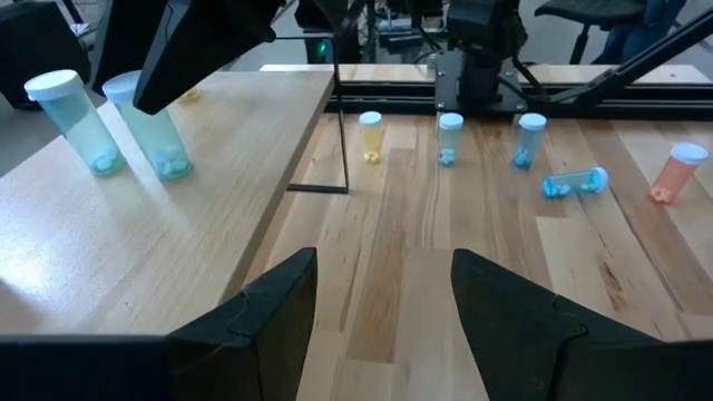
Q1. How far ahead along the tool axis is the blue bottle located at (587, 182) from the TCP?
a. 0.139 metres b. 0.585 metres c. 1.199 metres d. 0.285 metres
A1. d. 0.285 metres

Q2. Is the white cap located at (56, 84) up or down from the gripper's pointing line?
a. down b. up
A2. b. up

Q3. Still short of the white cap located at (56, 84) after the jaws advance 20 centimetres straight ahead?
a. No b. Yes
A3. a. No

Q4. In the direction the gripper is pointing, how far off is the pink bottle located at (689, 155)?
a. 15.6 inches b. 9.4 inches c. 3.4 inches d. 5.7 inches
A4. b. 9.4 inches

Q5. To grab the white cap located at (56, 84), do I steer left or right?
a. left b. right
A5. a. left

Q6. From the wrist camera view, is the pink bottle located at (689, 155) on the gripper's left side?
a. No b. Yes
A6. a. No

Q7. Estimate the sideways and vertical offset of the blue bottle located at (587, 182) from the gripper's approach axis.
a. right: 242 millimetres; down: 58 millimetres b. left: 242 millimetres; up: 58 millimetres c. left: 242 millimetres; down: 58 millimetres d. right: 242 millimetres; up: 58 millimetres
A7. a. right: 242 millimetres; down: 58 millimetres

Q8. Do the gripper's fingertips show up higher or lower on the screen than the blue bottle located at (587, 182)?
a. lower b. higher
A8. a. lower

